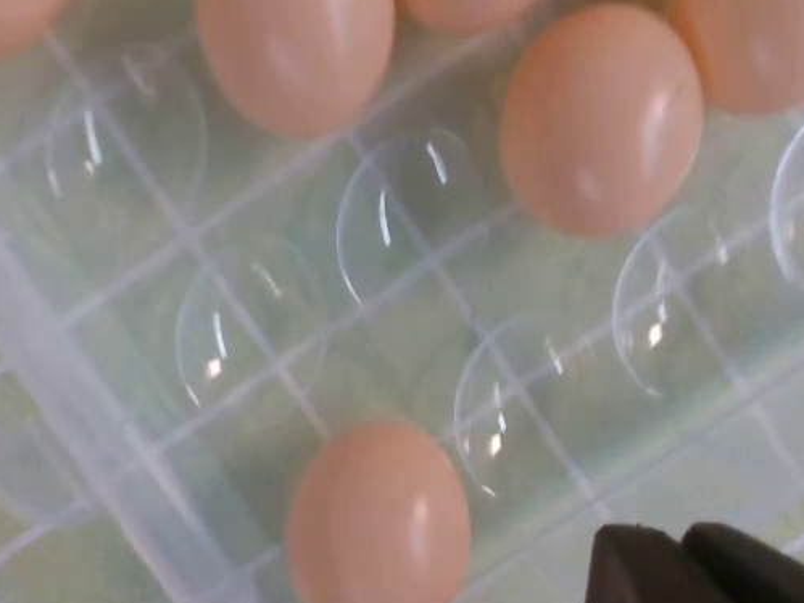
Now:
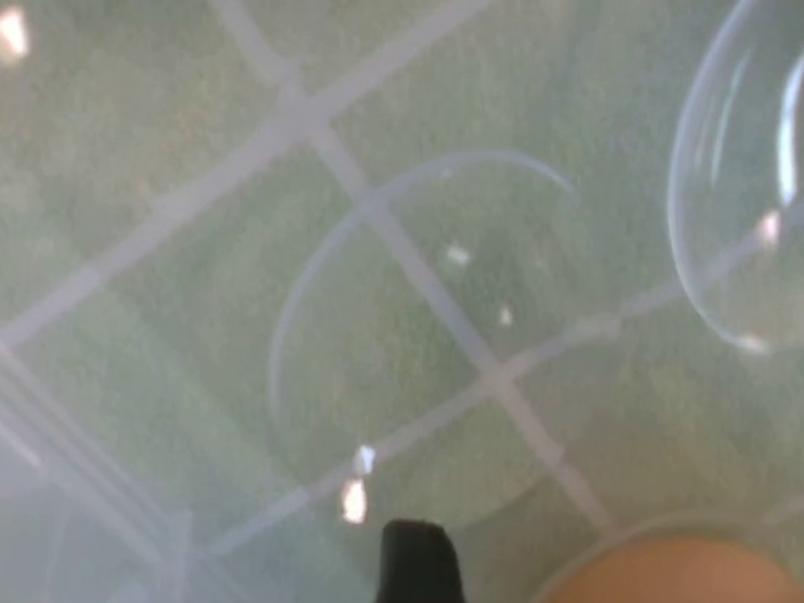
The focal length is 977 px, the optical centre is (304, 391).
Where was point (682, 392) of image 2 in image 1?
[371, 369]
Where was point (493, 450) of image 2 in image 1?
[285, 399]
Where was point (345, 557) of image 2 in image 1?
[212, 465]
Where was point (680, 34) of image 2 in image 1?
[343, 203]
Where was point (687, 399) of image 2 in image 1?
[373, 372]
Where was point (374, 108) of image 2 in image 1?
[224, 228]
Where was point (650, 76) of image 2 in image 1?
[334, 219]
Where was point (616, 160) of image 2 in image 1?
[325, 254]
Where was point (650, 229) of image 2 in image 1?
[344, 286]
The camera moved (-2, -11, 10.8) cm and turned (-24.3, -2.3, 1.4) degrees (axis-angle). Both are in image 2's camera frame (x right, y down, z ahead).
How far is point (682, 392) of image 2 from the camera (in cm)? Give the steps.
Match in image 1: (371, 369)
Lens distortion: small
Without the rotation = (371, 369) rotated by (24.3, 2.3, -1.4) degrees = (415, -80)
Disparity in y = -80 − 392 = -472 px
Pixels from centre = -80 − 391 = -471 px
Depth = (focal length × move down − pixels from centre × move ahead) ÷ disparity = (977 × (-11) − (-471) × 10.8) ÷ (-472) = (-10747 − (-5086.8)) ÷ (-472) = -5660.2 ÷ (-472) = 12.0 cm
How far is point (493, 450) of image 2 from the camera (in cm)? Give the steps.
Match in image 1: (285, 399)
Lens distortion: small
Without the rotation = (285, 399) rotated by (24.3, 2.3, -1.4) degrees = (320, -41)
Disparity in y = -41 − 450 = -491 px
Pixels from centre = -41 − 391 = -432 px
Depth = (focal length × move down − pixels from centre × move ahead) ÷ disparity = (977 × (-11) − (-432) × 10.8) ÷ (-491) = (-10747 − (-4665.6)) ÷ (-491) = -6081.4 ÷ (-491) = 12.4 cm
